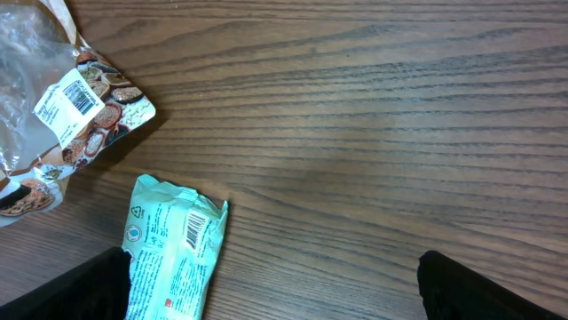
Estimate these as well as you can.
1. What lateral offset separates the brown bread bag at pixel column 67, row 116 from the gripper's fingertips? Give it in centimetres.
15.6 cm to the left, roughly.
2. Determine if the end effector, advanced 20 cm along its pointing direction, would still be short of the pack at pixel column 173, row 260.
No.
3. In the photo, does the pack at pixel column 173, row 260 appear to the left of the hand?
Yes.
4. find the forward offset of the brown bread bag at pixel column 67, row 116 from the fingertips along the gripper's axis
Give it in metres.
0.127 m more.
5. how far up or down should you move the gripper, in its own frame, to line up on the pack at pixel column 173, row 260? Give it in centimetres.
Go 8.4 cm down.
